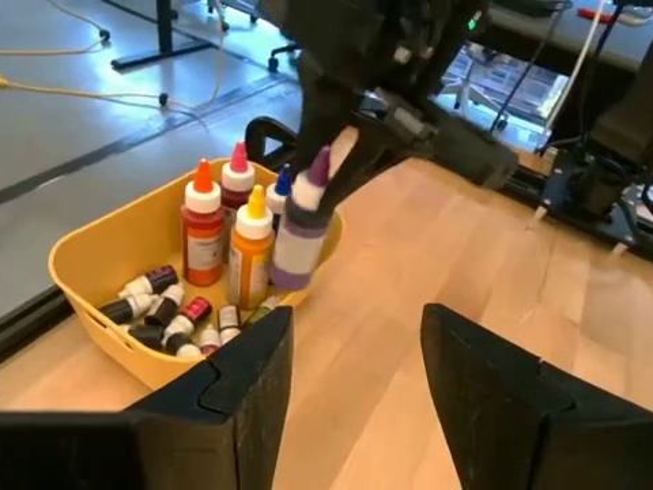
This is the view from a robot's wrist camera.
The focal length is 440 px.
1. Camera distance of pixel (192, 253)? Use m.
Around 0.373 metres.
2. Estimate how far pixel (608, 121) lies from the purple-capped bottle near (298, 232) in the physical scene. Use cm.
Around 42.6 centimetres.
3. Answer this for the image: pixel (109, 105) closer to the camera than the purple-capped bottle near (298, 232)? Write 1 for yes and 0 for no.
0
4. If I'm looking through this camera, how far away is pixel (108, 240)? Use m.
Around 0.336 metres.
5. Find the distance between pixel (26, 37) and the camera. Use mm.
Around 2640 millimetres.
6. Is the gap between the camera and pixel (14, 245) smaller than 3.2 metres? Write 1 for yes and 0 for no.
1
